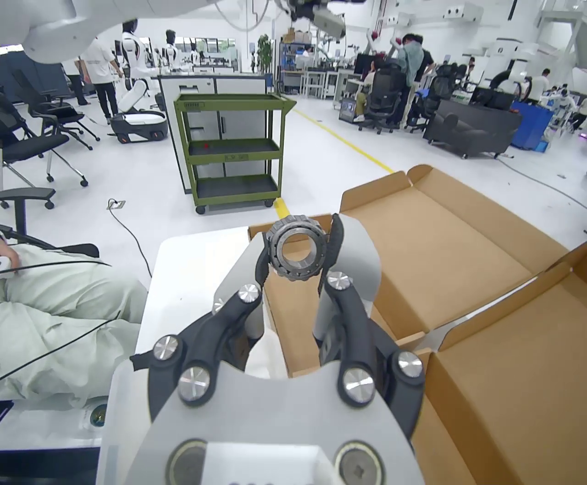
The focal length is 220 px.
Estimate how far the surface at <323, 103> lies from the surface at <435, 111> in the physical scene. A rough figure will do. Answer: 2.7 metres
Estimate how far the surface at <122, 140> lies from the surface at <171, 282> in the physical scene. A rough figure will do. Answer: 3.4 metres
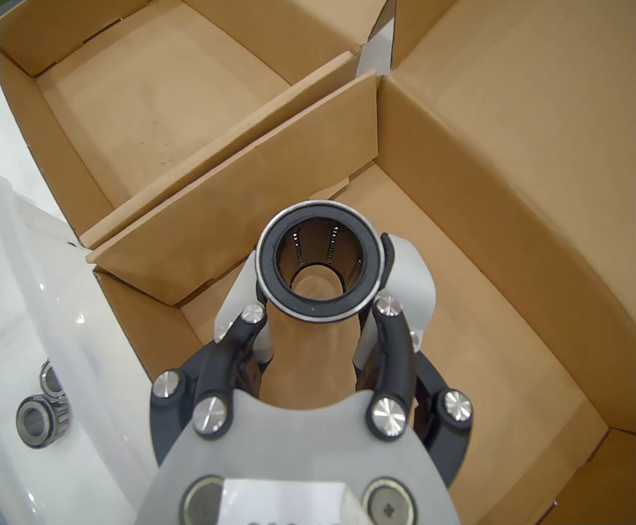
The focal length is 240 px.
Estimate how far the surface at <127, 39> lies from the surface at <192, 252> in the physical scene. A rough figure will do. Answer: 0.3 metres
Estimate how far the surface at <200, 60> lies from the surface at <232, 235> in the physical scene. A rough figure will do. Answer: 0.2 metres
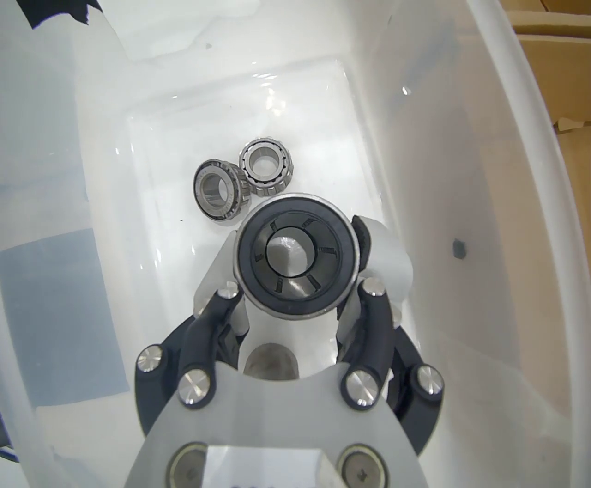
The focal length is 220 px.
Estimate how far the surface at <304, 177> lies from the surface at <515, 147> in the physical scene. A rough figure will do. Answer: 0.1 metres
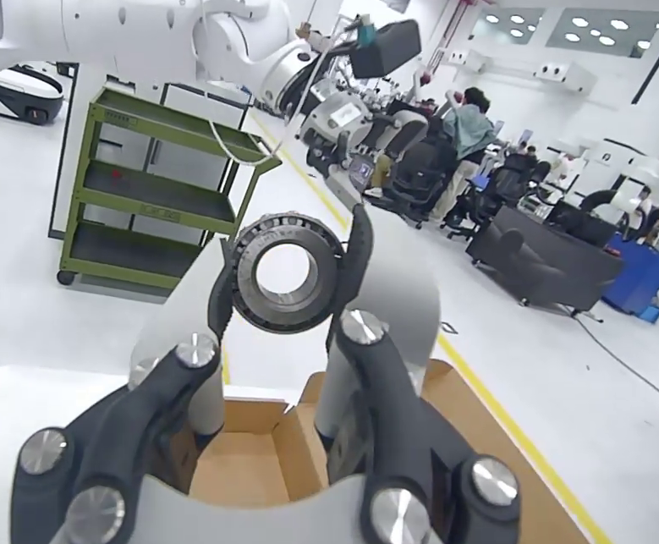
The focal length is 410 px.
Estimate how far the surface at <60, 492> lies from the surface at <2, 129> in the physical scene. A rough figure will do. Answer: 3.4 metres
